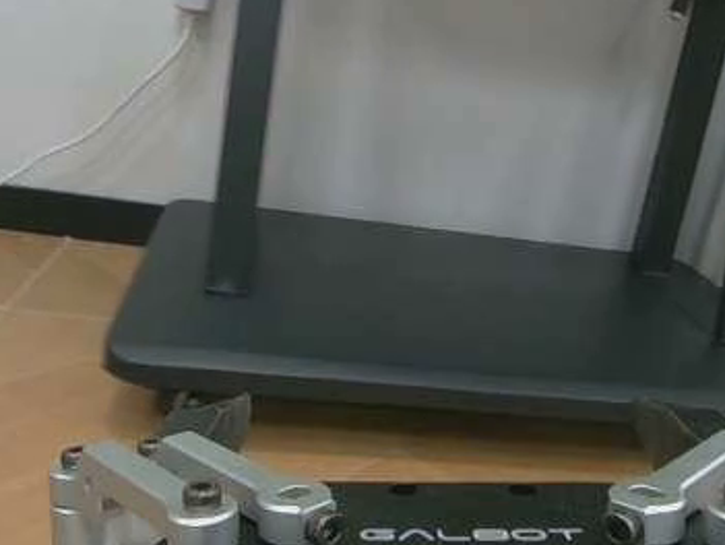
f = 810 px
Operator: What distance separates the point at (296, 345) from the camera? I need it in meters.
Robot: around 0.682 m
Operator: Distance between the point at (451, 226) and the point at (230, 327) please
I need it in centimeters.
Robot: around 47.8 cm
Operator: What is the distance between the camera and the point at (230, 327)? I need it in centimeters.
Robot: around 69.2 cm
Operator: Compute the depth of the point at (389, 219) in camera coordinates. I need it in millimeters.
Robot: around 1087 mm
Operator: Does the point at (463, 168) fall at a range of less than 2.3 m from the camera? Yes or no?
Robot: yes
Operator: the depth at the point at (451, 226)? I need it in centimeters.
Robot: around 109.6 cm
